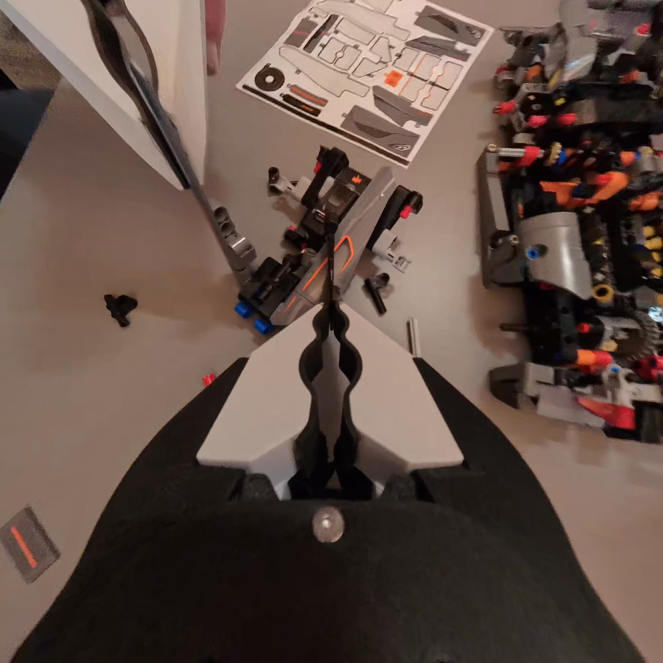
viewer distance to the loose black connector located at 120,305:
17.1 cm
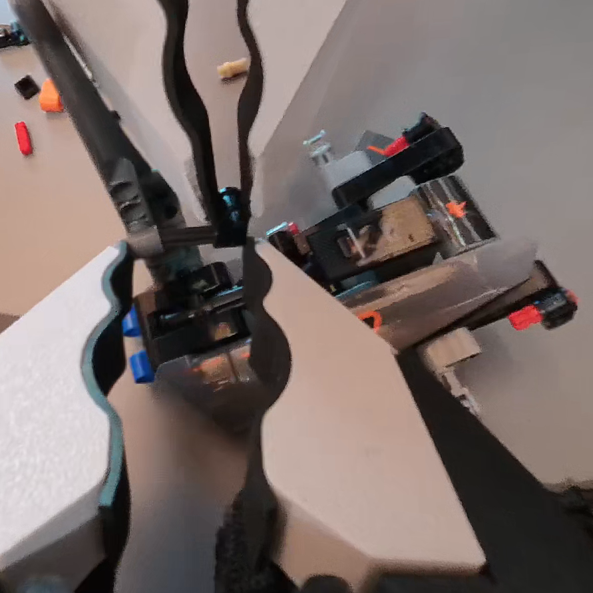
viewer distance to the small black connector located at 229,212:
13.0 cm
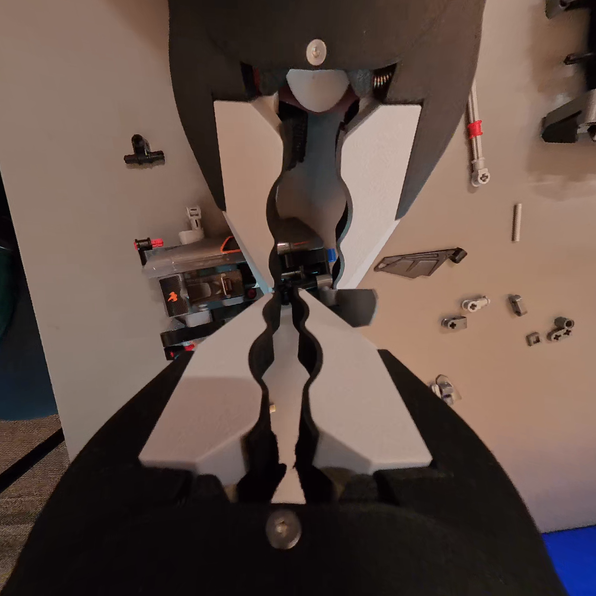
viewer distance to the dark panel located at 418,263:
20.9 cm
